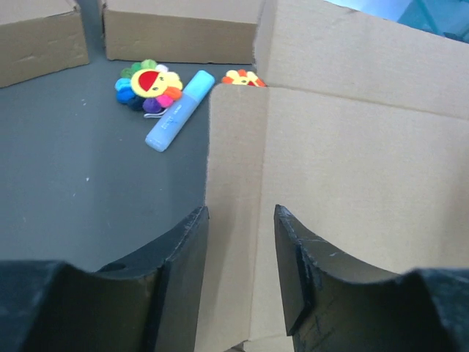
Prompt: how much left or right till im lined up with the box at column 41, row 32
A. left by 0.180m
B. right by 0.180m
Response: A.

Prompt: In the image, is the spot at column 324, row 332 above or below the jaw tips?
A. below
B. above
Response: A.

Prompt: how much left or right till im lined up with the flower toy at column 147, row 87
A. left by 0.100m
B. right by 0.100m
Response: A.

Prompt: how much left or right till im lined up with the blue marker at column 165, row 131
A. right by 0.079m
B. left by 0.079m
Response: B.

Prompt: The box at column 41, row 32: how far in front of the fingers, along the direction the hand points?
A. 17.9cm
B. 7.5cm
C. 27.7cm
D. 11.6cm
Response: A.

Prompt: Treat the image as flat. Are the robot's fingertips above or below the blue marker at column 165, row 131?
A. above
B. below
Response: B.

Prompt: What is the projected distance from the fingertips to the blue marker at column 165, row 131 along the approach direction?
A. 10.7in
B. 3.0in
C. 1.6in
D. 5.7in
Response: D.

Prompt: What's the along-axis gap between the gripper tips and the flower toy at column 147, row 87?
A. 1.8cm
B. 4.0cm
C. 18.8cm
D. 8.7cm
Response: C.

